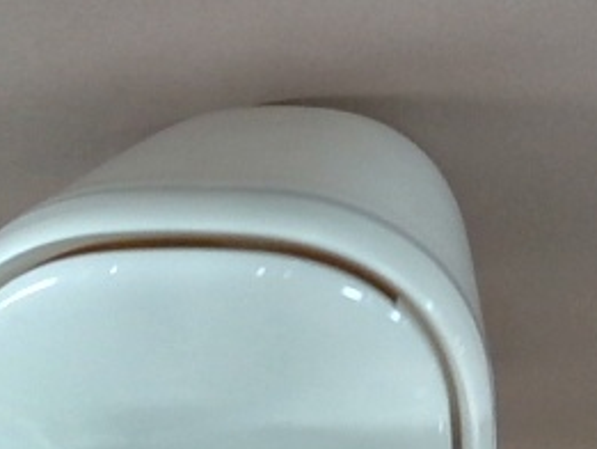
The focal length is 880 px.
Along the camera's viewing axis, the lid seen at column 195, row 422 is 19.4 cm out.
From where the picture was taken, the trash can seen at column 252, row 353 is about 18.5 cm away.
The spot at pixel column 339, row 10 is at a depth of 29.3 cm.
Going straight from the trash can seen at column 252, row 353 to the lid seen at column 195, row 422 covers 2.2 cm.
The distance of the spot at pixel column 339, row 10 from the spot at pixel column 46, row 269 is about 14.6 cm.
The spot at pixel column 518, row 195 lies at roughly 30.3 cm from the camera.
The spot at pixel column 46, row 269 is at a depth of 19.0 cm.
